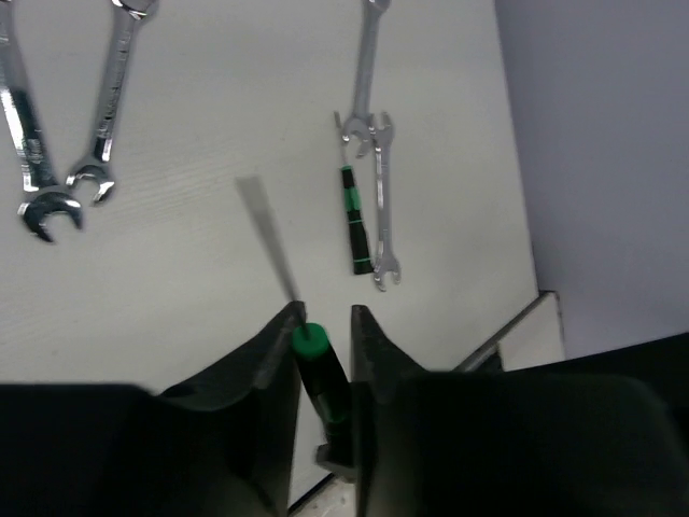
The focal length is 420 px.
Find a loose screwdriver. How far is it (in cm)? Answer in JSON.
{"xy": [355, 221], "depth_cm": 37.4}
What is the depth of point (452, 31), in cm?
48.1
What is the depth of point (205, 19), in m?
0.291
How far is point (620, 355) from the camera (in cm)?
12.5
